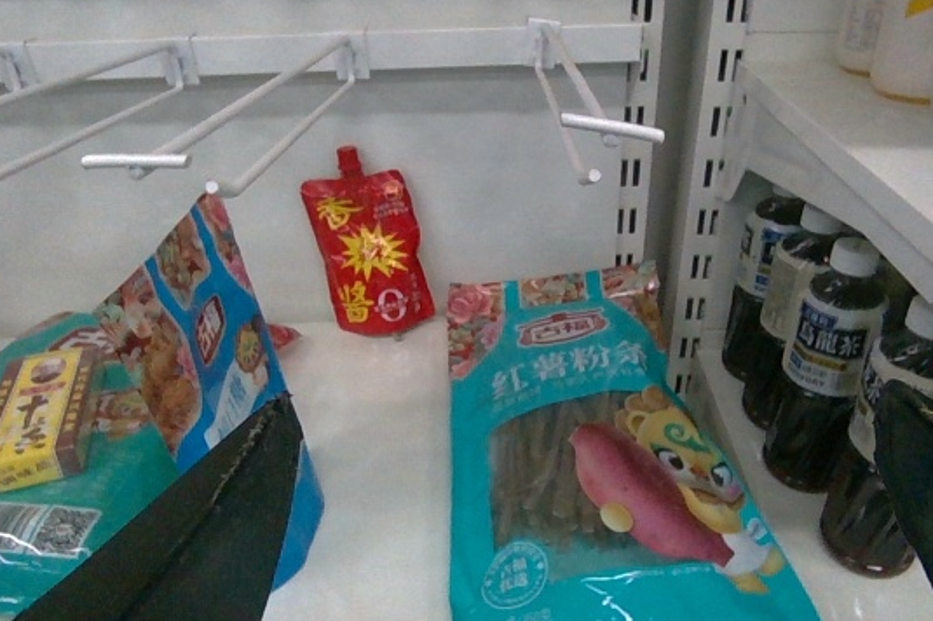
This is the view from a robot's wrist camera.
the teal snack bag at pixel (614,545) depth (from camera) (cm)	40.7
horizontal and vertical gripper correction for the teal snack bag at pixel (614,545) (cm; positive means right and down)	4.9, 27.5
